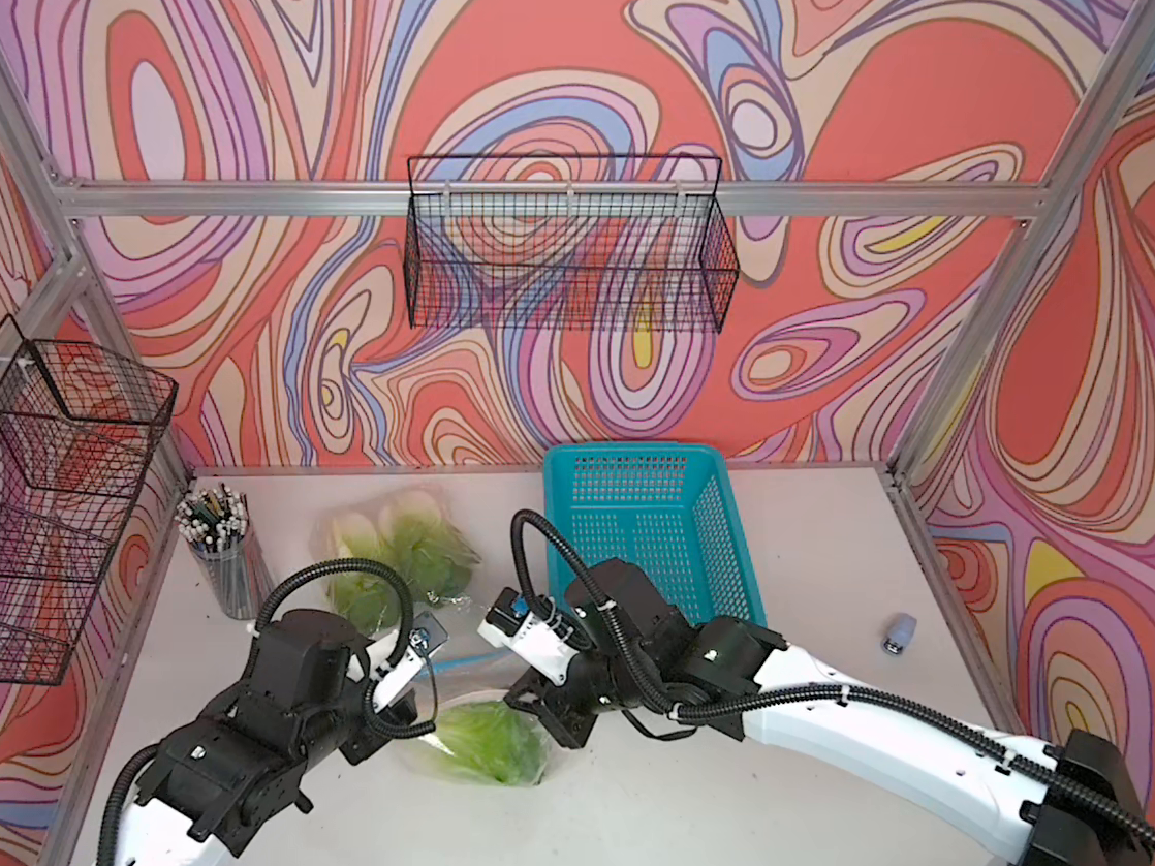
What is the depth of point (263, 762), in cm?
50.0
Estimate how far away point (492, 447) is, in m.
1.242
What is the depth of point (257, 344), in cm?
108.6
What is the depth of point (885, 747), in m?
0.486
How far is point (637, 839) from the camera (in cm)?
86.9
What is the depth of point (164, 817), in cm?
47.5
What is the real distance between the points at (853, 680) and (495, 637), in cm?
29.7
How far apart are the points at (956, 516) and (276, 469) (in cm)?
107.1
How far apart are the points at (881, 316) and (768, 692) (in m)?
0.759
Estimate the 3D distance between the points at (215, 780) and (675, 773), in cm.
58.6
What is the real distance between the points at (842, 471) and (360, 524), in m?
0.790
